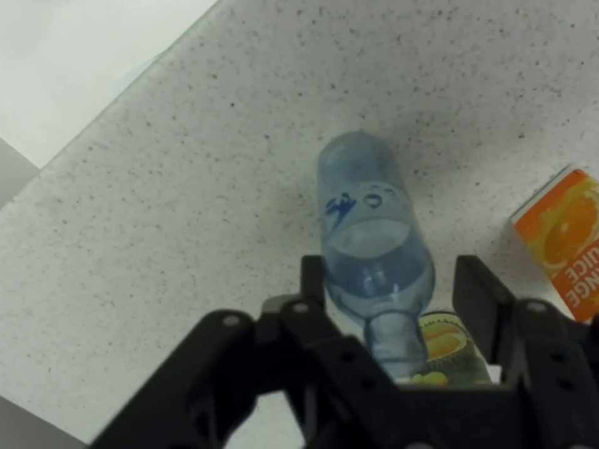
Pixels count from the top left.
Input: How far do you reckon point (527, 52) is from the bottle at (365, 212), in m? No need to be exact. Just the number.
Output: 0.10
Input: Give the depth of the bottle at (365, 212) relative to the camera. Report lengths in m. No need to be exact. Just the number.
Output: 0.16
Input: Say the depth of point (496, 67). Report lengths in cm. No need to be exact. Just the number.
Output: 19
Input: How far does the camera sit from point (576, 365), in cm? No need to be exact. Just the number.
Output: 9
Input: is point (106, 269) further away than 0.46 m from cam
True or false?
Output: false
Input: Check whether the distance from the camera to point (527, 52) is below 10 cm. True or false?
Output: false
